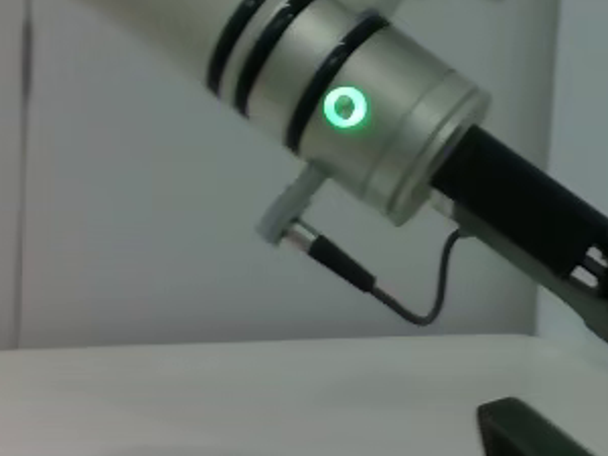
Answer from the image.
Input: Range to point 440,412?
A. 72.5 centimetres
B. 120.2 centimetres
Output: A.
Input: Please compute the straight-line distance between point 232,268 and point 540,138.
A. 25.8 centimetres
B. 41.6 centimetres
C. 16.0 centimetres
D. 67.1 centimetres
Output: A.
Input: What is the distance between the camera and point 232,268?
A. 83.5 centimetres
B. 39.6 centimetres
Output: A.
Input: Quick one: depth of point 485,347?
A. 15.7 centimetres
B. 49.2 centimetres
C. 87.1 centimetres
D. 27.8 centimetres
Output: C.
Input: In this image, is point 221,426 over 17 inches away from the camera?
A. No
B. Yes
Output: B.
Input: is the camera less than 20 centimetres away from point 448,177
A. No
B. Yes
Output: A.
